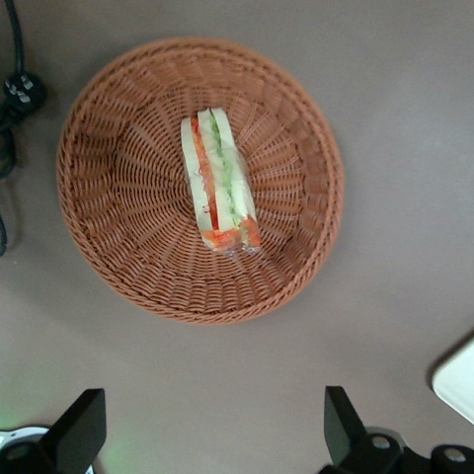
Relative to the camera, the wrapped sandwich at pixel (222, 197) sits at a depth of 32.9 cm.
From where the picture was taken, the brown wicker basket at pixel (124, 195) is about 43.5 cm away.
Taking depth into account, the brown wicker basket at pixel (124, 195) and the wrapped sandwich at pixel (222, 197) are 16.4 cm apart.
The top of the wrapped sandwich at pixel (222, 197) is 13.3 cm above the table.
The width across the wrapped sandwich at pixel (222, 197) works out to 5.1 cm.
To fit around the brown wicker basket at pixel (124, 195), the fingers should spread 29.1 cm.
